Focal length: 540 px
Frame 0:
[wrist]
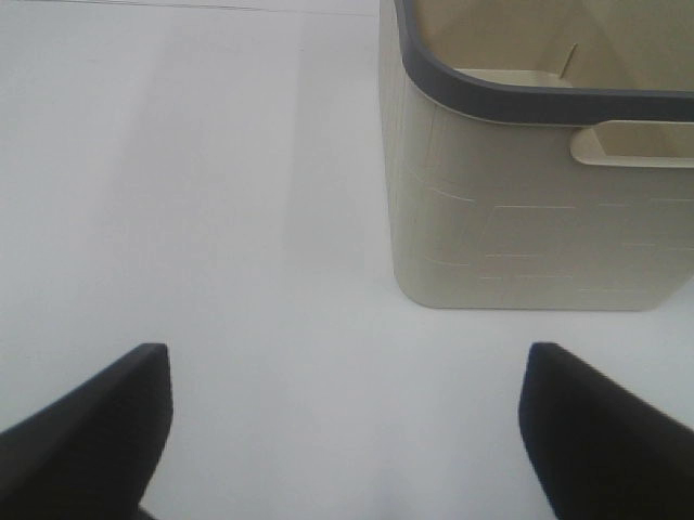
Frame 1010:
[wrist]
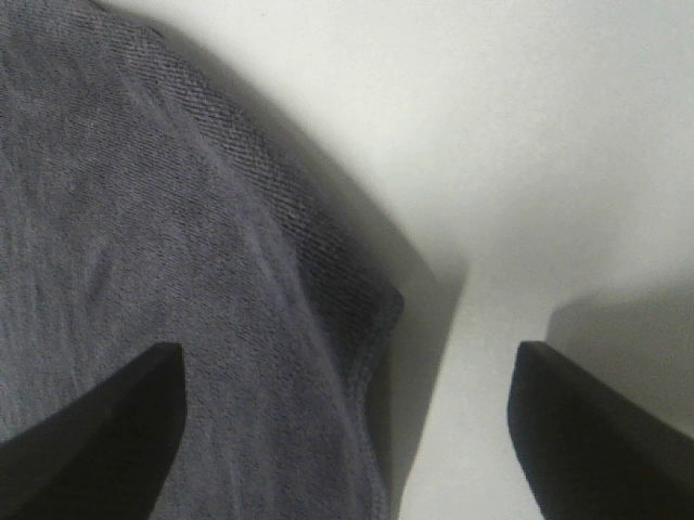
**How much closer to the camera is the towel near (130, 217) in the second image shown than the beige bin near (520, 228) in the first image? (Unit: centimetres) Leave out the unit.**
11.5

